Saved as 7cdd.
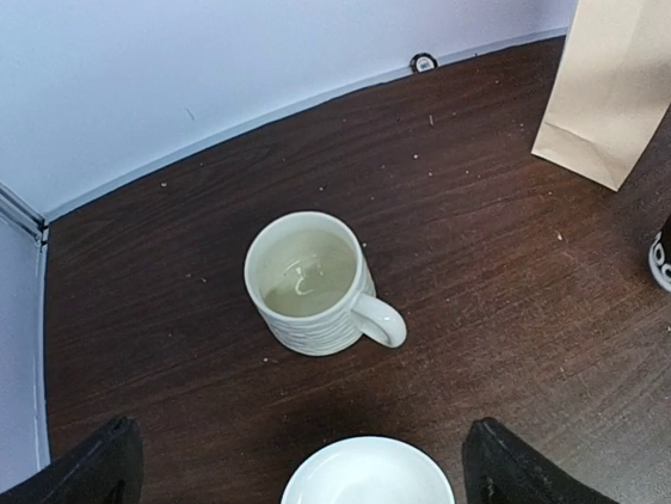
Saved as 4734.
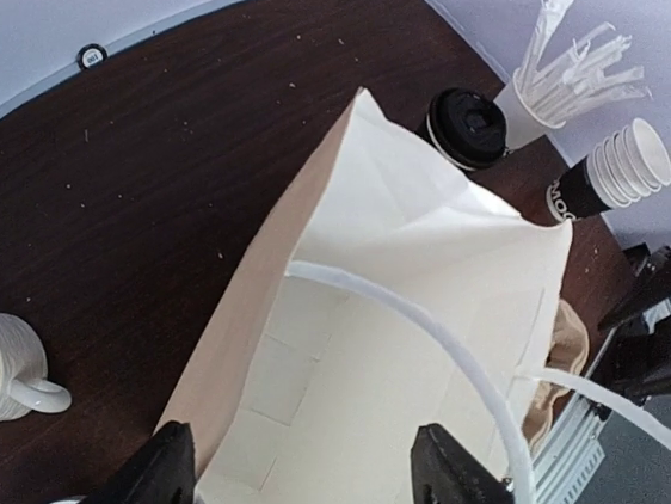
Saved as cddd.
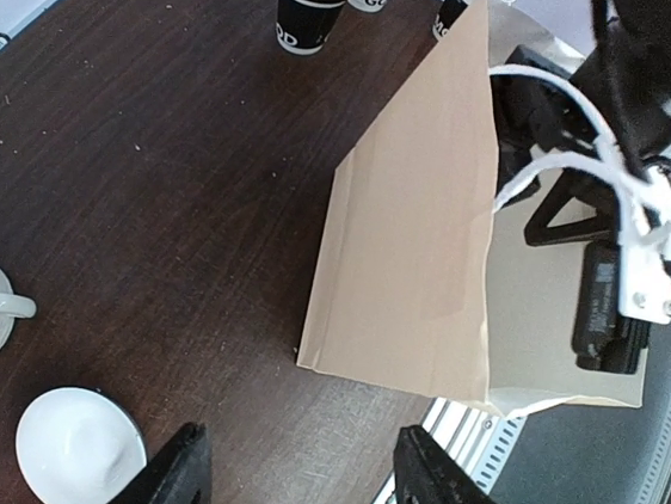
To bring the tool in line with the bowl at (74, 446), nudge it left.
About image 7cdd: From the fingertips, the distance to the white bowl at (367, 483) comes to 227 millimetres.
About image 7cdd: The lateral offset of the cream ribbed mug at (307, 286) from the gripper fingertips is 3 millimetres right.
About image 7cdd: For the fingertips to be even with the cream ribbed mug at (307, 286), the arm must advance 249 millimetres.
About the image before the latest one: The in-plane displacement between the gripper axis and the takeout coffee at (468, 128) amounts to 155 millimetres right and 38 millimetres up.
